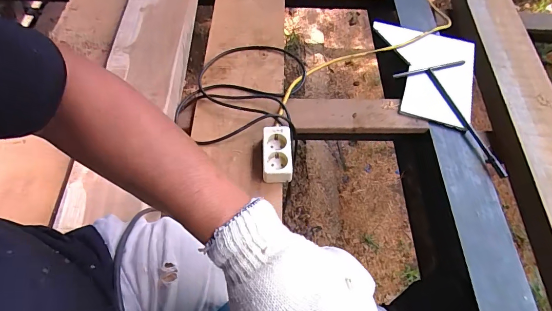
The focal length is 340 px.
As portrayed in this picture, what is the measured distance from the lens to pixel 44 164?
27.46 inches

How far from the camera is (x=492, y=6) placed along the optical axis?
1.12 metres

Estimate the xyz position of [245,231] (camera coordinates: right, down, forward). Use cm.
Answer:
(-2.4, 6.1, 27.4)

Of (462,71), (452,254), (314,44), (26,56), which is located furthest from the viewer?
(314,44)

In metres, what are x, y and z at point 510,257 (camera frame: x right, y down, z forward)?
(0.432, 0.188, 0.630)

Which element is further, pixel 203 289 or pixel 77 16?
pixel 77 16

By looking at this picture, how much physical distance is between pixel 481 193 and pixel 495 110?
1.207 feet

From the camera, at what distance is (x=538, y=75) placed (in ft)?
3.20

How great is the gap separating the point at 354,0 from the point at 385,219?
1.05 m

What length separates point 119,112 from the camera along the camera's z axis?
285mm

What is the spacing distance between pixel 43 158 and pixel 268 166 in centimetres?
46.3

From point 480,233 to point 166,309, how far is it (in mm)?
571

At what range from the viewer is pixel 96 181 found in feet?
2.01

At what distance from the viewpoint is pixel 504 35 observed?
1069mm

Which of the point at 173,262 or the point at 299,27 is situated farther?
the point at 299,27

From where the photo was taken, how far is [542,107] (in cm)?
89.1

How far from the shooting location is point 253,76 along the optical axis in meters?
0.81

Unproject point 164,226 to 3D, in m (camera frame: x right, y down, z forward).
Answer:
(-0.142, 0.090, 0.436)

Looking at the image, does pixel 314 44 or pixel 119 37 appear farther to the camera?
pixel 314 44

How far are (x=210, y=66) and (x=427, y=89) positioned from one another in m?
0.66

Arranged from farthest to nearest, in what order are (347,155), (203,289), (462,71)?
(347,155), (462,71), (203,289)

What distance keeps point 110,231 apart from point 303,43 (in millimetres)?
2246

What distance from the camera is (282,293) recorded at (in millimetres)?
244
